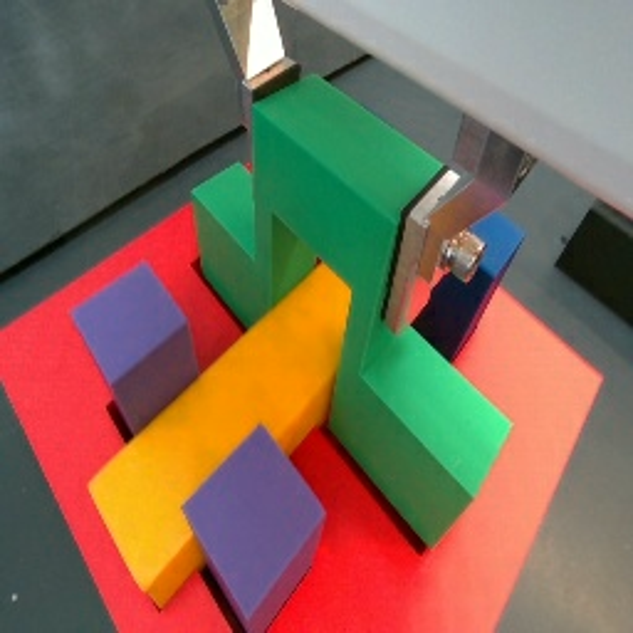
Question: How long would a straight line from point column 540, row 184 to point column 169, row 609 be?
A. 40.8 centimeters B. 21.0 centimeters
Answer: A

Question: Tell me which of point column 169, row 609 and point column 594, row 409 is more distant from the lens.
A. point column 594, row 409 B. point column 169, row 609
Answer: A

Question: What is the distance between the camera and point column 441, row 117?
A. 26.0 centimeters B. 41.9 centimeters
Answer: B

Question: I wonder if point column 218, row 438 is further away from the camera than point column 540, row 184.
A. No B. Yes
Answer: A

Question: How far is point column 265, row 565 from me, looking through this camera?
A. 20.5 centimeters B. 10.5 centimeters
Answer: B

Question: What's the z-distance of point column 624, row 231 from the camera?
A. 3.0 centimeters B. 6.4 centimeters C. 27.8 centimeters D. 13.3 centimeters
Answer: C

